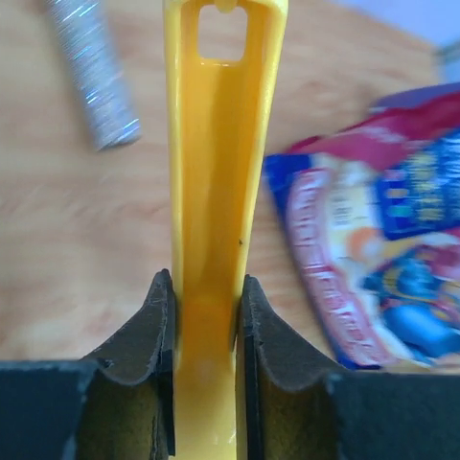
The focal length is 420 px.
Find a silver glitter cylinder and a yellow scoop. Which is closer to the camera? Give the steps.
Silver glitter cylinder: pixel (90, 53), depth ≈ 36.4 cm
Yellow scoop: pixel (220, 90), depth ≈ 9.1 cm
Compare the depths: 9.1 < 36.4
Closer: yellow scoop
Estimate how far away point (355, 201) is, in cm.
41.1
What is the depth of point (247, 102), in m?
0.09
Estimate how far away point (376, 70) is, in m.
0.68
